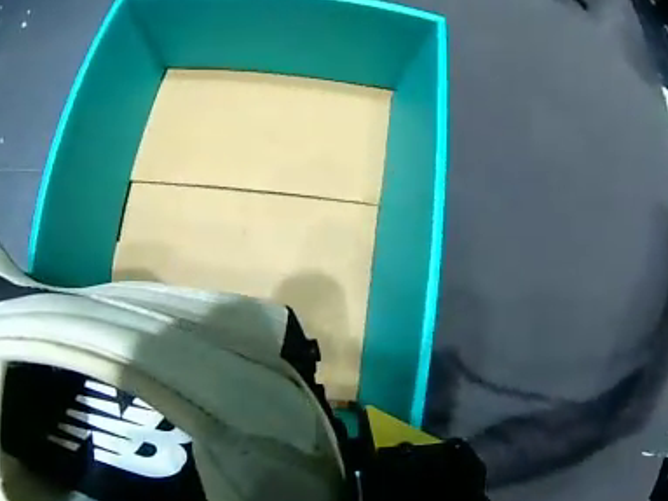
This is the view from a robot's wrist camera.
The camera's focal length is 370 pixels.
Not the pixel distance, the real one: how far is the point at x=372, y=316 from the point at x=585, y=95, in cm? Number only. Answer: 49.6
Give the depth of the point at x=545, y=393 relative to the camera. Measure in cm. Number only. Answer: 38.8
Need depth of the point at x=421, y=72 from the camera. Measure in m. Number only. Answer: 0.301
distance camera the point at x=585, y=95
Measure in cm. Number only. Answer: 45.5
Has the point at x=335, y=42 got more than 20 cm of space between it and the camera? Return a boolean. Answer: true
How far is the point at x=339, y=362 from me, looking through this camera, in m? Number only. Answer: 0.357
